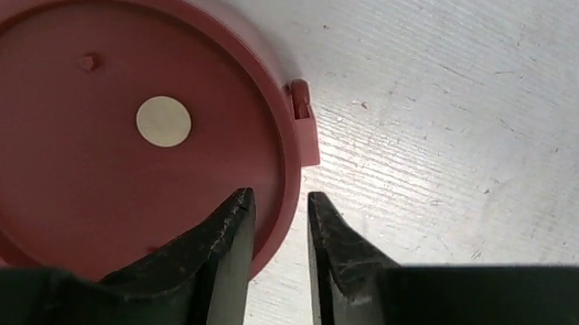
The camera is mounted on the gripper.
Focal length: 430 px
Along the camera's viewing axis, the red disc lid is 170 mm out.
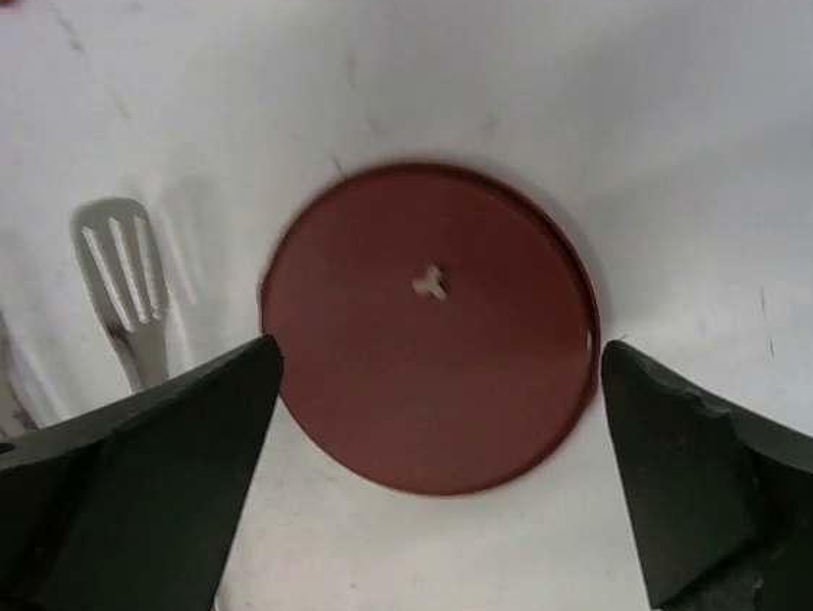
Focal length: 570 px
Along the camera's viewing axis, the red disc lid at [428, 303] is 223 mm out.
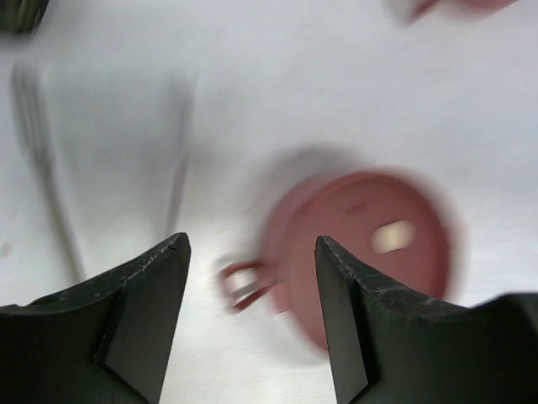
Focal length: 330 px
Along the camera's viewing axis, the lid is 236 mm out.
